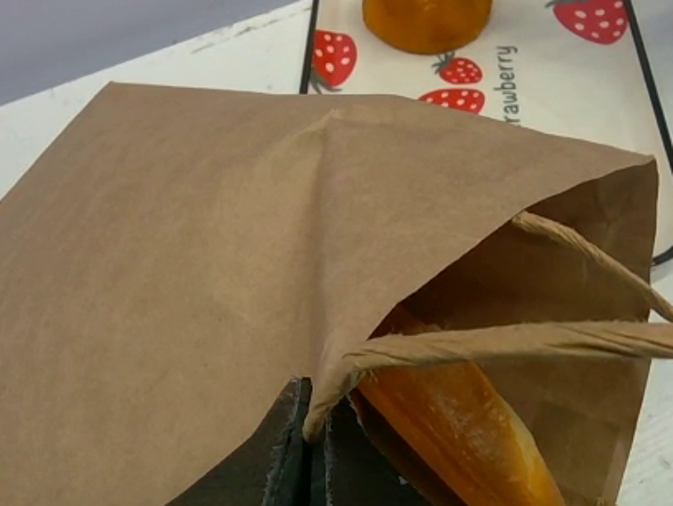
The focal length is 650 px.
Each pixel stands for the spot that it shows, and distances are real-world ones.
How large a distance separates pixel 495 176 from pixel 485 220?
2.4 centimetres

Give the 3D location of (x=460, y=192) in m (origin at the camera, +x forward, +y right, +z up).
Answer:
(0.162, 0.031, 0.015)

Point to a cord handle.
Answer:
[617, 343]

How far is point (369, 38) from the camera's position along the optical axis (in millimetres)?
557

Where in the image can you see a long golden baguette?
(465, 432)

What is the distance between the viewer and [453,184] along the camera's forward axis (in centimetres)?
16.5

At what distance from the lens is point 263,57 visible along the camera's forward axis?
0.563m

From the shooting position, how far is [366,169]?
0.578 ft

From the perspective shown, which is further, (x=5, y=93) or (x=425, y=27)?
(x=5, y=93)

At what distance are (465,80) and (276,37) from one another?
0.175 meters

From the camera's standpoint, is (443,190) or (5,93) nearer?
(443,190)

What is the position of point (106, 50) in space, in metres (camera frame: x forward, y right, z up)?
(0.596, -0.207, 0.182)

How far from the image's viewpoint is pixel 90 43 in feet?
1.929

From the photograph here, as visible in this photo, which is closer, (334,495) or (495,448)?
(334,495)

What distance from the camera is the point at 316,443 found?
10.3 centimetres

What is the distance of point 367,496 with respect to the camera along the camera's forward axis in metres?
0.081

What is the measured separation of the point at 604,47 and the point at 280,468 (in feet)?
1.712

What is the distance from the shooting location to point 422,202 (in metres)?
0.158

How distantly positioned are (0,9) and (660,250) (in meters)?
0.536
